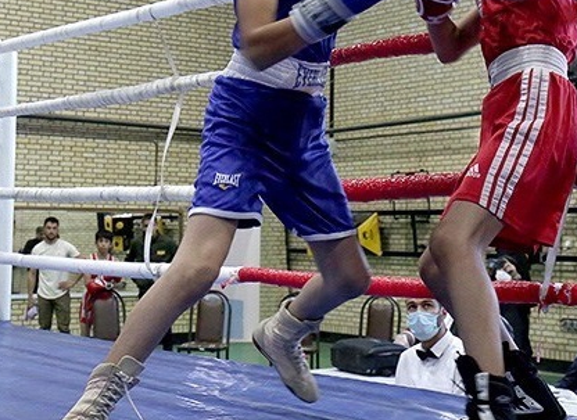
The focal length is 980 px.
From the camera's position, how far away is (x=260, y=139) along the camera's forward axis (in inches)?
77.7

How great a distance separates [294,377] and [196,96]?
10387 mm

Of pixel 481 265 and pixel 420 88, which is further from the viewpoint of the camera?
pixel 420 88

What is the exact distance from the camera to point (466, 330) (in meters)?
1.85

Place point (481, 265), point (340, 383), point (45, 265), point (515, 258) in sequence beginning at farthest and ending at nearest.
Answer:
point (515, 258), point (45, 265), point (340, 383), point (481, 265)

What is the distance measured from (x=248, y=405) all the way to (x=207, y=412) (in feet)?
0.43

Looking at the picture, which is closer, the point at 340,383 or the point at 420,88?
the point at 340,383

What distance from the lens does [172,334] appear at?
11333 millimetres

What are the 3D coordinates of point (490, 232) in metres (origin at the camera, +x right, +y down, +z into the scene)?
(0.40, 0.04, 1.93)

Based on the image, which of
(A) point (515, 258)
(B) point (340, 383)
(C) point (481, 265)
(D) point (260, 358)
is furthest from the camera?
(D) point (260, 358)

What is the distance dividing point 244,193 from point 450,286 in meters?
0.44

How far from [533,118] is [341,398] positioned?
95cm

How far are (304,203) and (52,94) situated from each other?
964 centimetres

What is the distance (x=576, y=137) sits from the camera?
6.59 feet

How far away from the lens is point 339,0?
1576 mm

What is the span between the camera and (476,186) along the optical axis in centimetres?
190

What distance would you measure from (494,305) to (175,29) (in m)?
10.6

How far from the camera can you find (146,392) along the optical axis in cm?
255

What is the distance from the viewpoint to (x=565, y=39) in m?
2.07

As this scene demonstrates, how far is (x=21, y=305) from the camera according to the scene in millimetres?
10825

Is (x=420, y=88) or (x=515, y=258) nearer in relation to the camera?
(x=515, y=258)

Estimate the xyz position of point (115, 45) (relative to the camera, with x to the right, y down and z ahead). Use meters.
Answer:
(-2.02, -1.94, 11.60)

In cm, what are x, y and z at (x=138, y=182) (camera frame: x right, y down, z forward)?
(-178, -34, 1184)
